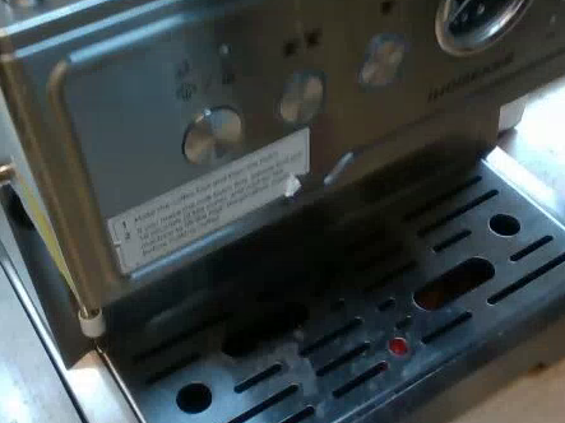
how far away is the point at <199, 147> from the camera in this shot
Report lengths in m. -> Approximately 0.217m.
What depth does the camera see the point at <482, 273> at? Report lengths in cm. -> Approximately 45.8cm.
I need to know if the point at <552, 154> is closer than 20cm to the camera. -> No.
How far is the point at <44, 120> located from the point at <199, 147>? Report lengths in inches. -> Approximately 1.8in.
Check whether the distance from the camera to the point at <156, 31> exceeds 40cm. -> No.
